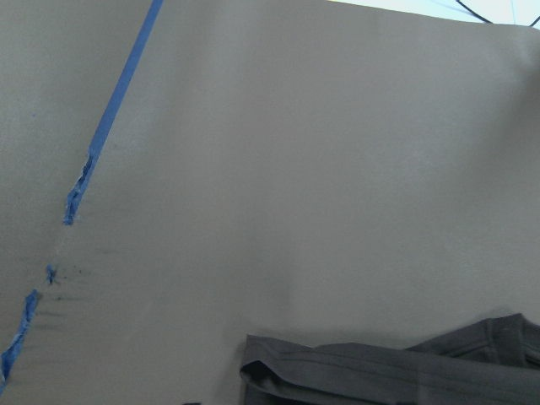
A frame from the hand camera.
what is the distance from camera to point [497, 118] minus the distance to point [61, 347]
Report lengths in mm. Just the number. 88
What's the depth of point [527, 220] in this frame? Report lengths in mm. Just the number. 286
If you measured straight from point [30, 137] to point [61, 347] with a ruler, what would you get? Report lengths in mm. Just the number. 158
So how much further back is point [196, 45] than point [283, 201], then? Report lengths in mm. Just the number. 57
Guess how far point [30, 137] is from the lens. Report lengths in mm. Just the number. 294
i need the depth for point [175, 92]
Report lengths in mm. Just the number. 318
